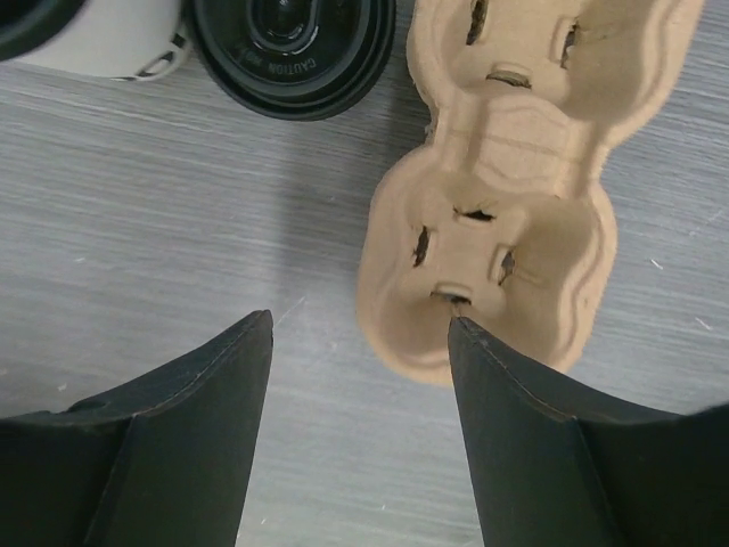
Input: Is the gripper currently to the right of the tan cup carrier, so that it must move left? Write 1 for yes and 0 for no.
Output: 0
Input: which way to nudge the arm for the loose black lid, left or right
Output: left
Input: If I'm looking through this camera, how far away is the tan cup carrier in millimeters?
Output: 178
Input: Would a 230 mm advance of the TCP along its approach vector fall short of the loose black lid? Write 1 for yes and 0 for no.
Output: 0
